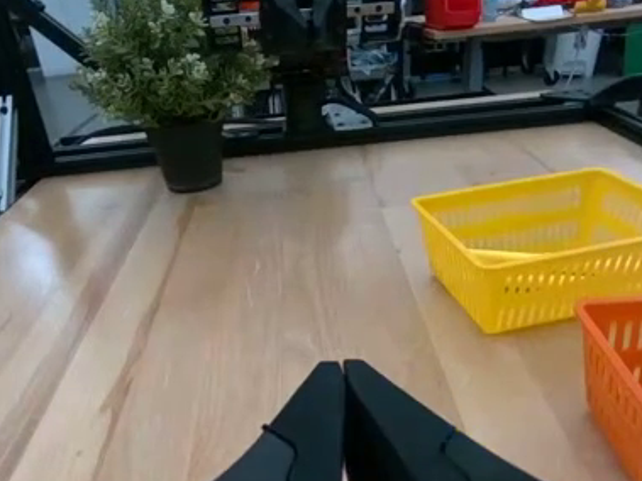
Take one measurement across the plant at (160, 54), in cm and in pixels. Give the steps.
Actual span ≈ 16.8 cm
Edges: (87, 54), (260, 54)
Span in the image = 260 − 87 = 173 px
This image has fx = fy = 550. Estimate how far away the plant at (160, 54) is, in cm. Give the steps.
Depth = focal length × actual span / span in the image = 550 × 16.8 / 173 = 53.4 cm
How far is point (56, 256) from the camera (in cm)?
50.6
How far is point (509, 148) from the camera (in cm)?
63.7
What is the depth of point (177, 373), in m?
0.340
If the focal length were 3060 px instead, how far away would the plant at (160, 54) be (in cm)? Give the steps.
Depth = focal length × actual span / span in the image = 3060 × 16.8 / 173 = 297.2 cm
